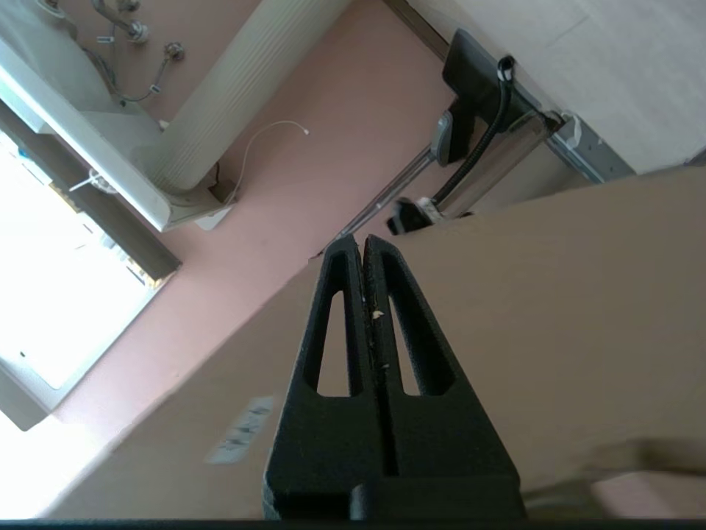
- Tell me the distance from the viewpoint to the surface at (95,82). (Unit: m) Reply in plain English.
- 1.24 m, roughly.
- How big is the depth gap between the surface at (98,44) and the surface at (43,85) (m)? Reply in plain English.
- I'd say 0.39 m.
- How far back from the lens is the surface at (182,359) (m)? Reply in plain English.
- That's 1.62 m.
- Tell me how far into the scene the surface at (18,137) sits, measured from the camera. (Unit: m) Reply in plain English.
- Approximately 1.40 m.
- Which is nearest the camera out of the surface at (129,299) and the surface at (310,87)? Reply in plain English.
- The surface at (310,87) is closer to the camera.
